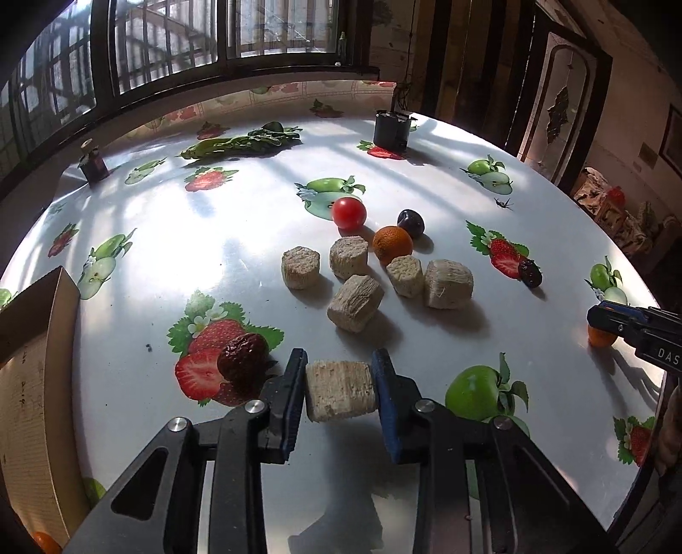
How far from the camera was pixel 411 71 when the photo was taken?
3.259 ft

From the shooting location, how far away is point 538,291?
184 mm

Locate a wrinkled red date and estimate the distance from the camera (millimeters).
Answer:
(243, 357), 123 millimeters

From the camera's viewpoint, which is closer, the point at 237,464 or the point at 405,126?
the point at 237,464

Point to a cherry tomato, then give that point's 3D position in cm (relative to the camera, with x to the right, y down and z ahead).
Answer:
(348, 212), at (0.7, -5.9, 20.2)

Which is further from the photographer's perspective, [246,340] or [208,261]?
[208,261]

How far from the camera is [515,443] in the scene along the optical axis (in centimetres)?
5.2

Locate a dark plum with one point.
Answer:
[410, 223]

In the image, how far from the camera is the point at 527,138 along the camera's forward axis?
160.3 cm

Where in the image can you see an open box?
[39, 384]

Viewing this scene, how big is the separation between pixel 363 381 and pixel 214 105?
603mm

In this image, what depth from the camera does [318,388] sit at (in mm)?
97

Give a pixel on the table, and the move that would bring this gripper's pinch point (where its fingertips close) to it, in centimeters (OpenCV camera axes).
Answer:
(213, 256), offset (-10.0, -5.9, 6.0)

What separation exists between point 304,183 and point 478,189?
22.7 cm

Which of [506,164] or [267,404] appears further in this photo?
[506,164]

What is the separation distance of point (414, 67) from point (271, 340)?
1.504 meters

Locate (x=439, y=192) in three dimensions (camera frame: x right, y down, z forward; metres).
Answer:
(0.116, -0.111, 0.277)

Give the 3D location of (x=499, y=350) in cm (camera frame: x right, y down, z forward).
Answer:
(10.7, 4.2, 14.9)

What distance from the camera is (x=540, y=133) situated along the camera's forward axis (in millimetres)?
1486

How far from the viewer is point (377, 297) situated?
14.9 centimetres

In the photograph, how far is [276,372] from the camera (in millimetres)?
136

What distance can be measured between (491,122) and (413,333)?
1.518m
